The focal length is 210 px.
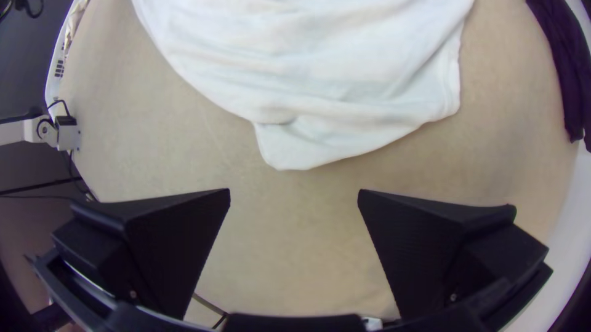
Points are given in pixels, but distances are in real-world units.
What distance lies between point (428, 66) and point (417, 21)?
4.3cm

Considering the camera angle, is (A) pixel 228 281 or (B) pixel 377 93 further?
(A) pixel 228 281

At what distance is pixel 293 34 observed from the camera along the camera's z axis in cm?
17.3

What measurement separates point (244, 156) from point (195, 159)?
58mm

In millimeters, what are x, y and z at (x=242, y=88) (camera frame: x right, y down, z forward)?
(-49, -48, 185)

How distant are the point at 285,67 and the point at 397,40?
10.2 cm

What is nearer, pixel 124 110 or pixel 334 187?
pixel 334 187

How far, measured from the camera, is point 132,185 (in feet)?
0.75

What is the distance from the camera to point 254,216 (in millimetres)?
193

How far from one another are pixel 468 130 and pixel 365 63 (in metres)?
0.12

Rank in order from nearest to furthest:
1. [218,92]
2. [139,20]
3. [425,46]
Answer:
[425,46]
[218,92]
[139,20]

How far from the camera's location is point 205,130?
0.645 ft

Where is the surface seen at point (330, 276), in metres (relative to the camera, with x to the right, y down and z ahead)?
(0.035, 0.139, 0.183)

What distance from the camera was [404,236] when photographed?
0.07 metres

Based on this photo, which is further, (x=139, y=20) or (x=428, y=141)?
(x=139, y=20)

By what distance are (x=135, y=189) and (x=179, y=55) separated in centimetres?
19.2

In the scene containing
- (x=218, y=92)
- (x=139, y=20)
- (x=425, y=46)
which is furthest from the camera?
(x=139, y=20)

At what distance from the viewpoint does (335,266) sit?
0.594ft

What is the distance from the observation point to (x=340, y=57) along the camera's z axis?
0.547 ft

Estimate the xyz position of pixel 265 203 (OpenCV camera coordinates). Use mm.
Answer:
(-29, 58, 189)

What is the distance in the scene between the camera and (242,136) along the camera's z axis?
0.620 feet

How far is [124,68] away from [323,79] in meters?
0.29

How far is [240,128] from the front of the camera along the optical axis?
18.9 centimetres
